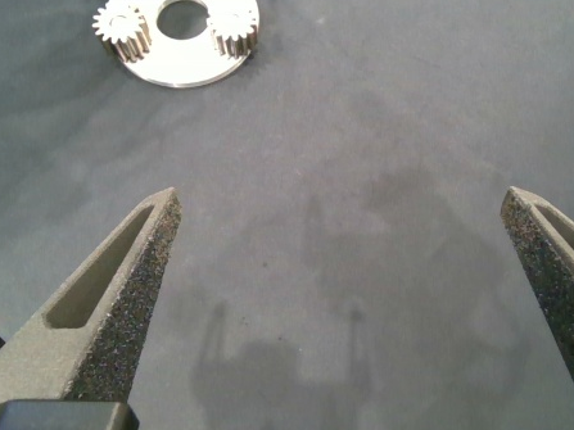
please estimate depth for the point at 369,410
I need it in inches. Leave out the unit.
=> 11.9
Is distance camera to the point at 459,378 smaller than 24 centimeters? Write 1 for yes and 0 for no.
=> 0
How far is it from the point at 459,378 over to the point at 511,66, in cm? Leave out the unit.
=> 29.0
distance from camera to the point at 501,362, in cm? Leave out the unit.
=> 31.4
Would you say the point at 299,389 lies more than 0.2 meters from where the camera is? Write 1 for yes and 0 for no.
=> 1
